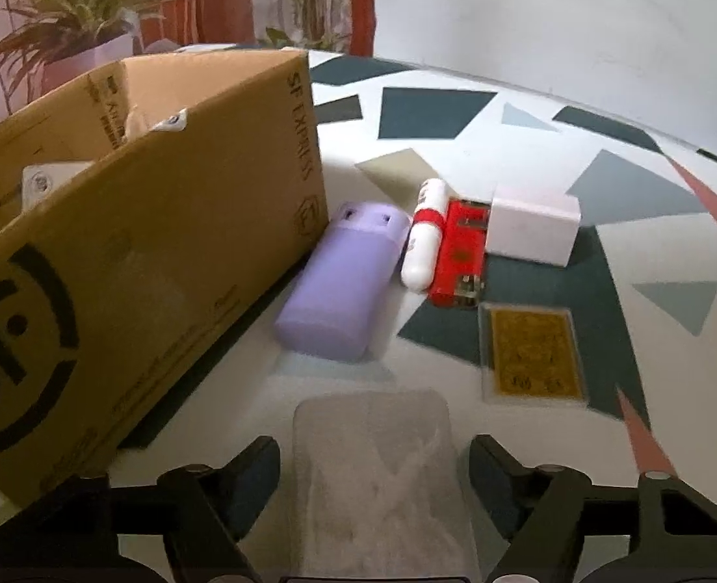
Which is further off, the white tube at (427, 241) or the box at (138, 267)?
white tube

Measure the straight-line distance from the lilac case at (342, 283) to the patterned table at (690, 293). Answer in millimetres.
199

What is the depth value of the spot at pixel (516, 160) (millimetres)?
339

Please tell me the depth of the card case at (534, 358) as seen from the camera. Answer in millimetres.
204

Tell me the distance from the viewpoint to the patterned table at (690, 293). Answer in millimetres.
235

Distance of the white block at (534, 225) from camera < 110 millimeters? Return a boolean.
false

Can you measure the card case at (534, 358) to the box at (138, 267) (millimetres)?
165

